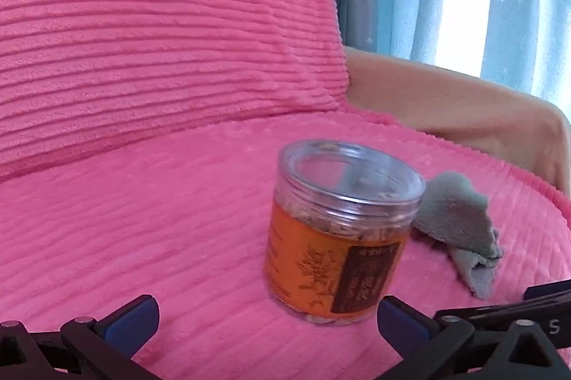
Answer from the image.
Operator: Is the seed-filled jar's width under 16 cm? True or false?
Robot: True
Operator: Kindly provide the distance between the pink ribbed plush blanket at 107,87 and the seed-filled jar at 346,202. Round it.
Robot: About 35 cm, straight-line.
Operator: I need to know which of the seed-filled jar and the pink ribbed plush blanket is farther from the camera.
Robot: It would be the pink ribbed plush blanket.
Operator: how long the seed-filled jar is? Round it.
Robot: I'd say 12 cm.
Operator: How far does the camera sit from the pink ribbed back cushion? Round it.
Robot: Roughly 31 cm from the viewpoint.
